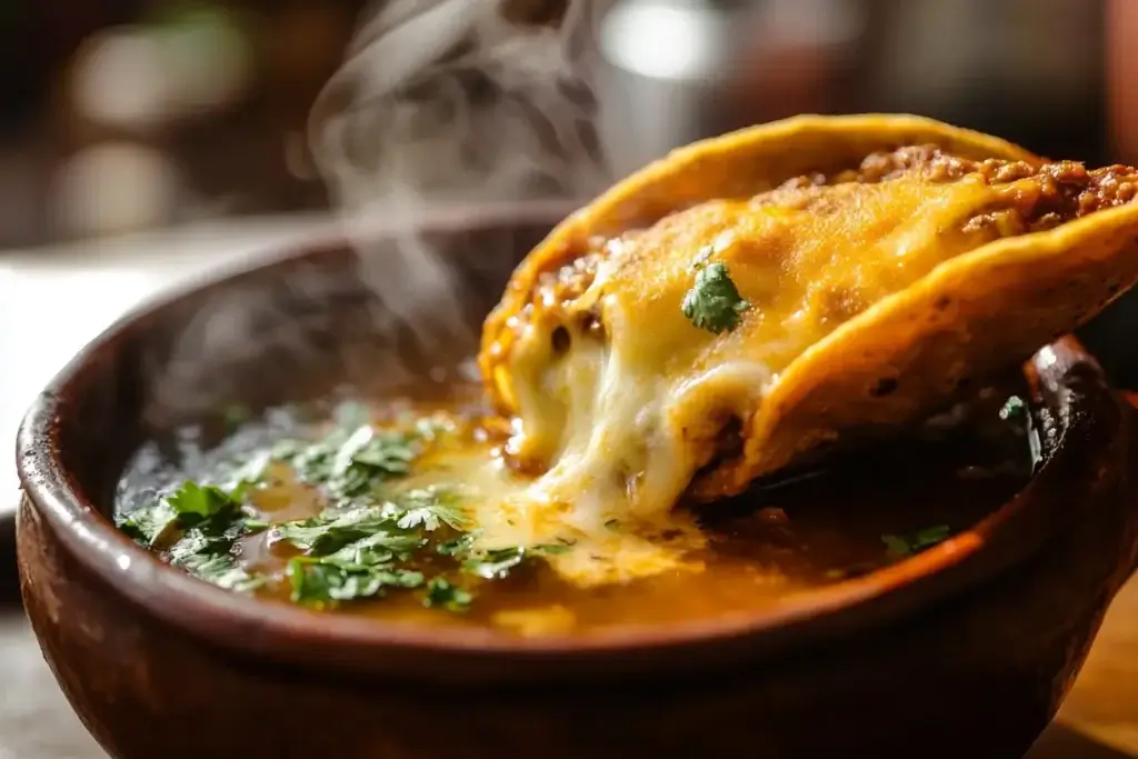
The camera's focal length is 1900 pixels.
End to end, the dark brown bowl rim spans about 6.1 inches.
From where the picture was taken, the dark brown bowl rim is about 11.1 inches away.
